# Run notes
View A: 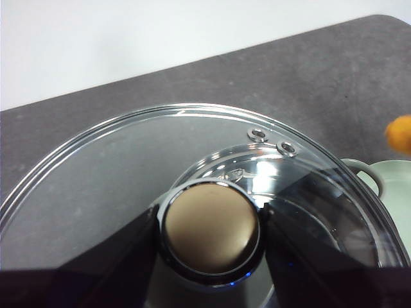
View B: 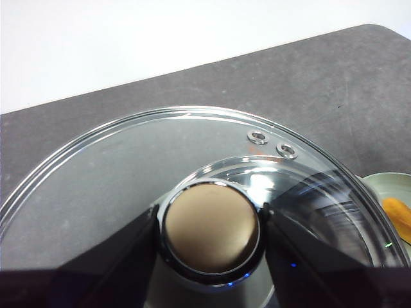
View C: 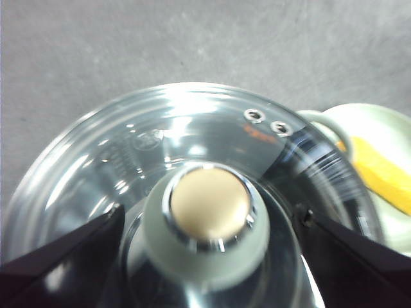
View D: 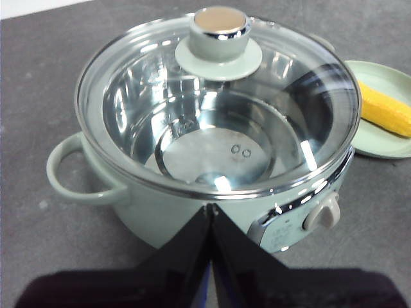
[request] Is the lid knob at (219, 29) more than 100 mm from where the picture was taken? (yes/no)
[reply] Yes
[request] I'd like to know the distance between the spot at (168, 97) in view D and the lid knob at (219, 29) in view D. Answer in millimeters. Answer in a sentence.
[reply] The Euclidean distance from the spot at (168, 97) in view D to the lid knob at (219, 29) in view D measures 135 mm.
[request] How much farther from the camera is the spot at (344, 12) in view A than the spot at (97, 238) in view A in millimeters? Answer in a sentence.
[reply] How much farther the spot at (344, 12) in view A is than the spot at (97, 238) in view A from the camera: 698 mm.
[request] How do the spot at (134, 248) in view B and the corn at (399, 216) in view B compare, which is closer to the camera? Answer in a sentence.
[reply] Checking the spot at (134, 248) in view B against the corn at (399, 216) in view B, the one with less depth is the spot at (134, 248) in view B.
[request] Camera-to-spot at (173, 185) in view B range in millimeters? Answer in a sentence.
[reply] The depth of the spot at (173, 185) in view B is 179 mm.
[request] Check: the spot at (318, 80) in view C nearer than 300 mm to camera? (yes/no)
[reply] No
